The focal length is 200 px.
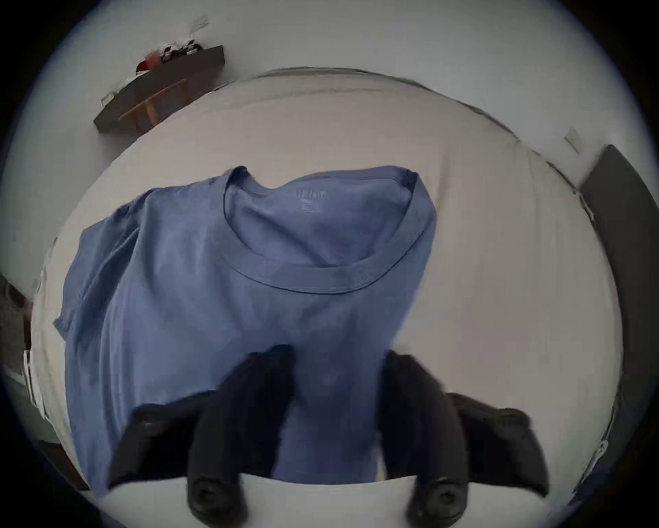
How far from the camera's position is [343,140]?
0.738ft

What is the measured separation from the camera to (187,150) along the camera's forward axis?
0.222 m

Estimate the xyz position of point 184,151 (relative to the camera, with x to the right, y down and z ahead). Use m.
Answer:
(-0.235, -0.184, 0.222)

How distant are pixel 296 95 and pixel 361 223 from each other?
1.391ft

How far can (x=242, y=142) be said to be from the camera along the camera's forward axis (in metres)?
0.221

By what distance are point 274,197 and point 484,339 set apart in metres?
0.209

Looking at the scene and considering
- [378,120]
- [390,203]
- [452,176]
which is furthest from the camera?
[378,120]

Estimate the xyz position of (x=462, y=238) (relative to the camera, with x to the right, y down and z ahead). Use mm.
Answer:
(127, -25, 158)

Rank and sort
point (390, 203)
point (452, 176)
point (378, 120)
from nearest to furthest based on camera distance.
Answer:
point (390, 203)
point (452, 176)
point (378, 120)

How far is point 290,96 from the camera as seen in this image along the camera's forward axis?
33.3 centimetres

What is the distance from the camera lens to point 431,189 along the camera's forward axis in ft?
0.615

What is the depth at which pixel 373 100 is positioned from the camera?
34.5 centimetres

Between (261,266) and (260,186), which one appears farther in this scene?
(260,186)

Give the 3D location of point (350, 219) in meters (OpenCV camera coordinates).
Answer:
(0.016, -0.035, 0.149)

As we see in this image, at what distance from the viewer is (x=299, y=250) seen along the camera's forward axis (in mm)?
143

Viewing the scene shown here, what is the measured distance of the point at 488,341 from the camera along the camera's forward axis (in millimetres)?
113

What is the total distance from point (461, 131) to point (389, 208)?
41.4 centimetres

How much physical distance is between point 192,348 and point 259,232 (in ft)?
0.383

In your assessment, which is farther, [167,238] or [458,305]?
[167,238]

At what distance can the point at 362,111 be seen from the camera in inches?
11.47

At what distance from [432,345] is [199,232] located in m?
0.211

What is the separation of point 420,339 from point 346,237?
0.091 m

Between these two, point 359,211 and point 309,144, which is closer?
point 359,211
